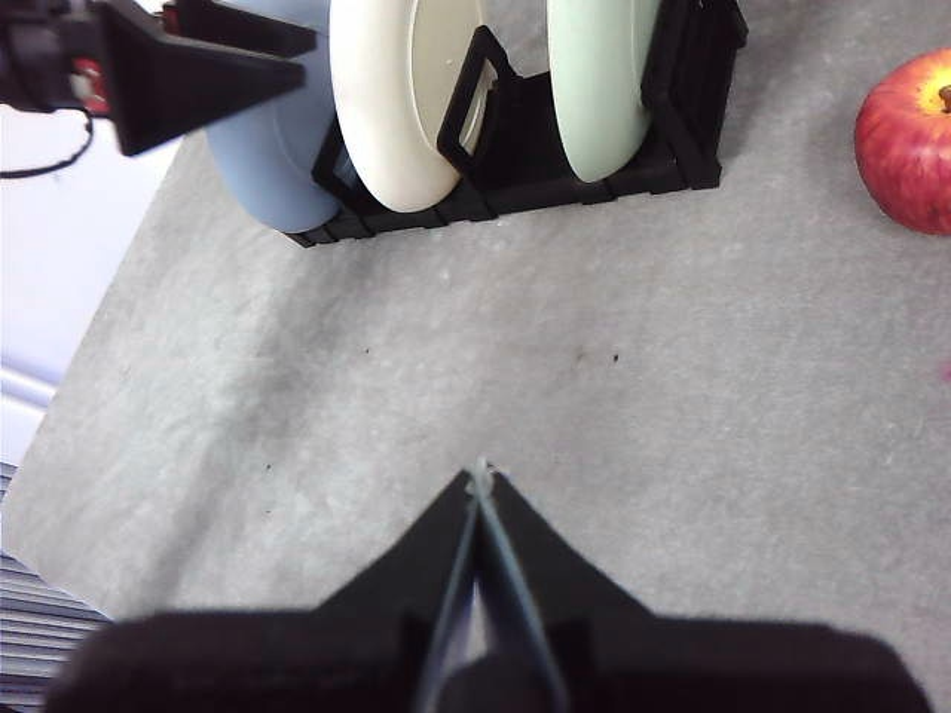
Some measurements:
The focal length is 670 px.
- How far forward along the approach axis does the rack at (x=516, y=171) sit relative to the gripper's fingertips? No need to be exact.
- The axial distance from the jaws to the rack at (x=516, y=171) is 39 cm.
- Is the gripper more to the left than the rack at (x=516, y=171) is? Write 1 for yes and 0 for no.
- 1
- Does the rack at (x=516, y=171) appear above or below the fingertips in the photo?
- In the photo, the rack at (x=516, y=171) is above the fingertips.
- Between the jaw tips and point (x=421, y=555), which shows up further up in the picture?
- The jaw tips are further up in the picture.
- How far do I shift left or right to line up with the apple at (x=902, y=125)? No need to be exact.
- To line the gripper up with the apple at (x=902, y=125), it needs to move 17 cm to the right.
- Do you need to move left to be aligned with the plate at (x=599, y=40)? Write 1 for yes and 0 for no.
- 0
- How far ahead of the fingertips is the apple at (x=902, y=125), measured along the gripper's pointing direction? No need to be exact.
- The along-axis distance from the fingertips to the apple at (x=902, y=125) works out to 18 cm.
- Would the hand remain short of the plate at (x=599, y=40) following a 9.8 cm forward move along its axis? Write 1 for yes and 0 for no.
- 1
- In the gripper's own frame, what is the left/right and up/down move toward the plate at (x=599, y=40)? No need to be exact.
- To center the plate at (x=599, y=40) on the tool axis, the gripper moves 5 cm to the right and 9 cm up.
